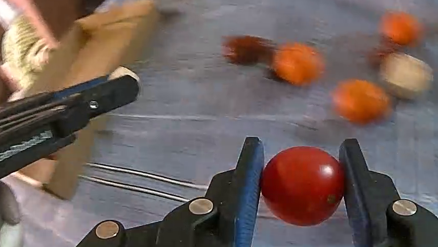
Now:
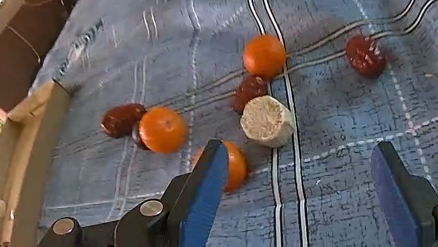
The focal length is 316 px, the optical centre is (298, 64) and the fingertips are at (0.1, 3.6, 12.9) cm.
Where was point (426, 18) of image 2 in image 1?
out of view
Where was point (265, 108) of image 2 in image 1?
[408, 65]
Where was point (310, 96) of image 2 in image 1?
[435, 67]
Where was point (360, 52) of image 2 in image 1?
out of view
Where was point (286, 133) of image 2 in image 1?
[422, 87]
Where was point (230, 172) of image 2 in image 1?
[367, 107]
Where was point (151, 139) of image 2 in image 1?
[293, 67]
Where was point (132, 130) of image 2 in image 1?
[258, 59]
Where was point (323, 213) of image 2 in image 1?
out of view
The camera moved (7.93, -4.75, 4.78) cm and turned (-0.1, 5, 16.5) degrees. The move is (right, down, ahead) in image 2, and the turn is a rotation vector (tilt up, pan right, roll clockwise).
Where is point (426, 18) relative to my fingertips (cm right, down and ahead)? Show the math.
Same point in image 1: out of view, so can't triangulate
Estimated depth ≈ 19.2 cm
Right of the camera ≈ 8.4 cm
Down from the camera ≈ -3.0 cm
Offset = (right, down, depth) − fingertips = (8.4, -3.0, 19.2) − (0.1, 3.6, 12.9) = (8.3, -6.6, 6.3) cm
Would closing now pinch that exact spot? no
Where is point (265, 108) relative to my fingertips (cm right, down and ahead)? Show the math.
Same point in image 1: (408, 65)
Lens distortion: small
With the camera's turn undone = (408, 65) rotated by (0.1, -5, -16.5) degrees = (374, 38)
Shift in x = 374 − 265 = 109 px
Pixels from centre = 374 − 298 = 76 px
Depth = (focal length × move right − pixels from centre × move ahead) / shift = (316 × 7.93 − 76 × 4.78) / 109 = (2505.88 − 363.28) / 109 = 2142.6 / 109 = 19.7 cm
Right of the camera = (x − centre x) × depth / focal length = (265 − 298) × 19.7 / 316 = -2.1 cm
Down from the camera = (y − centre y) × depth / focal length = (108 − 64) × 19.7 / 316 = 2.7 cm
Offset = (right, down, depth) − fingertips = (-2.1, 2.7, 19.7) − (0.1, 3.6, 12.9) = (-2.2, -0.9, 6.8) cm
Would closing now pinch that exact spot? no
